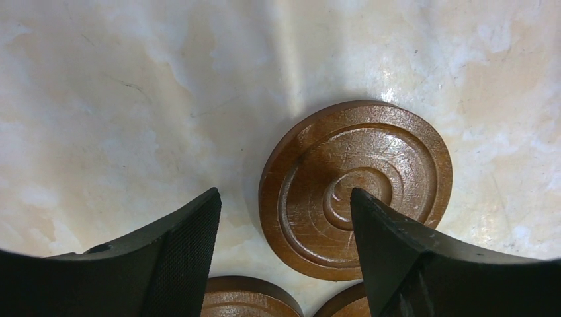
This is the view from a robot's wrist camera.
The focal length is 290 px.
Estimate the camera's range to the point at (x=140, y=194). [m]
0.147m

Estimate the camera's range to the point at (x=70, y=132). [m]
0.131m

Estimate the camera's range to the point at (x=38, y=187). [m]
0.138m

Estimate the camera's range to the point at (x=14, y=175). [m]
0.134m

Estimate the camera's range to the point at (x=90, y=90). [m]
0.126m

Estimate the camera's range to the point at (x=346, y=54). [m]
0.136m

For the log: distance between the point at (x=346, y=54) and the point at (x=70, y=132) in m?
0.134m

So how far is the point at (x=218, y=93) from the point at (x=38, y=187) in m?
0.100m

